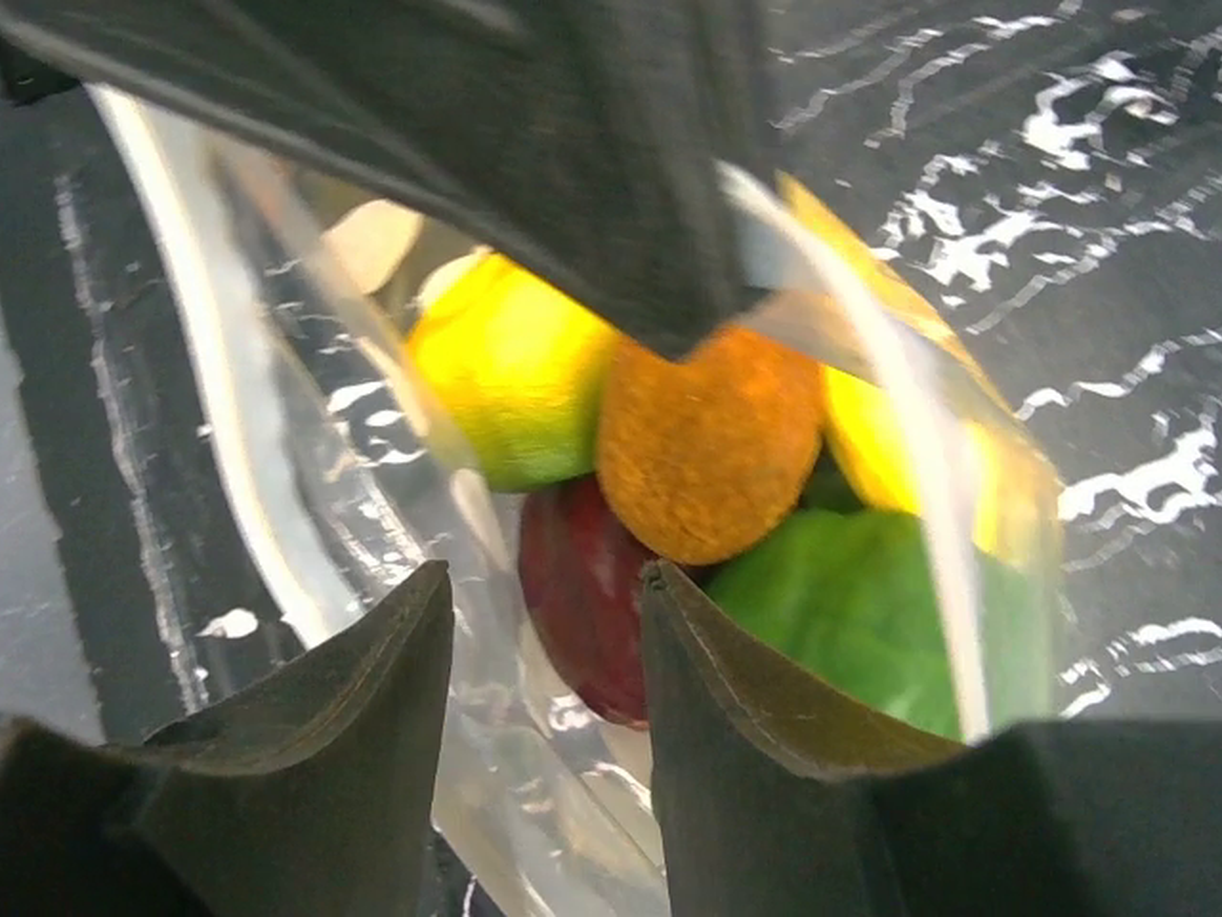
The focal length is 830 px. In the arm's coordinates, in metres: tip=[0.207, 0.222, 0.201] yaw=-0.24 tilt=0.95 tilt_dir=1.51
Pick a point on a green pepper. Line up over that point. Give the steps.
Green pepper: at (814, 593)
Going straight down, the gripper lands at: (660, 538)
Gap right in the image ≈ 0.050 m
Gap up in the image ≈ -0.007 m
Image right, in the arm's axes = (cos(yaw), sin(yaw)) = (cos(-0.24), sin(-0.24)) = (0.971, -0.238)
Image up, in the arm's axes = (-sin(yaw), cos(yaw)) = (0.238, 0.971)
Move = gap right × image right + gap up × image up = 0.050 × (0.971, -0.238) + (-0.007) × (0.238, 0.971) = (0.047, -0.019) m
Target = tip + move = (0.207, 0.222) + (0.047, -0.019) = (0.254, 0.203) m
Length of the move = √(0.047² + (-0.019)²) = 0.051 m
Lined up to begin with (within 0.02 m)? 0.051 ≥ 0.02, so no
